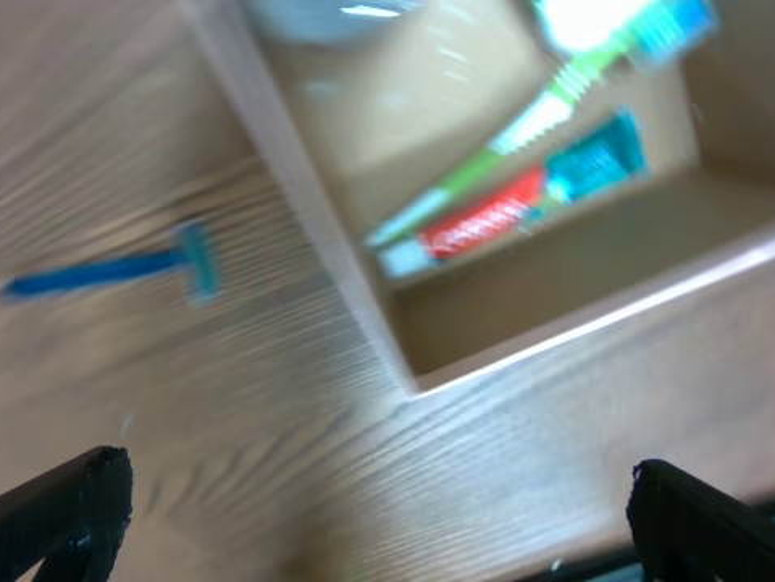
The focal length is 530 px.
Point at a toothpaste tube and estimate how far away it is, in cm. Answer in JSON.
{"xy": [599, 162], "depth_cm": 27.2}
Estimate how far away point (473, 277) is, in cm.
28.1
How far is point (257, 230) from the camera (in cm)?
28.4
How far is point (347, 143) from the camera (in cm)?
26.7
